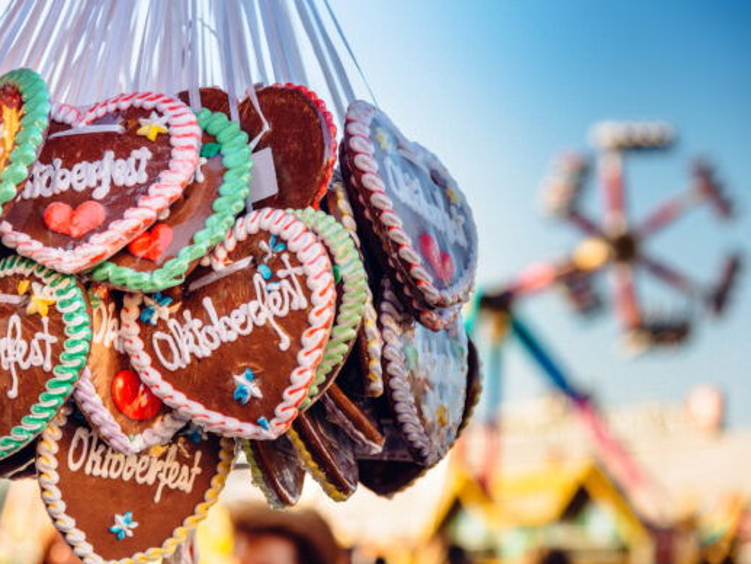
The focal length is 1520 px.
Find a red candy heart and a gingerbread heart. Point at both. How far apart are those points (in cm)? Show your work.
Red candy heart: at (74, 218), depth ≈ 108.6 cm
Gingerbread heart: at (240, 327), depth ≈ 109.7 cm
Offset in the image plane ≈ 14.1 cm
Depth offset = 109.7 − 108.6 = 1.1 cm
Straight-line distance = √(offset in the image plane² + depth offset²) = √(14.1² + 1.1²) = 14.1 cm
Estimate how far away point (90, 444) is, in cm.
114.2
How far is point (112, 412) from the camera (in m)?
1.101
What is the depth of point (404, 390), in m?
1.179
